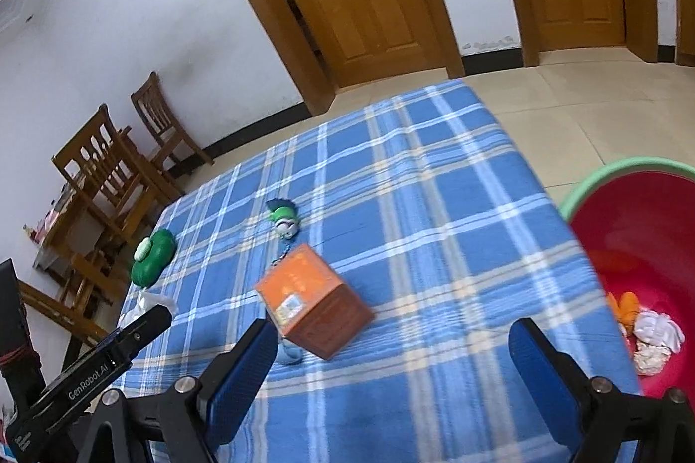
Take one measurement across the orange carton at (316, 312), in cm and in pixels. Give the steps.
Physical span ≈ 6.6 cm
Endpoints: (272, 266), (346, 344)
Span in pixels = √((346 - 272)² + (344 - 266)²) = 108 px
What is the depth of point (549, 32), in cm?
139.0
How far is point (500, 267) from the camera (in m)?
0.183
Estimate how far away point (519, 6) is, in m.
1.157
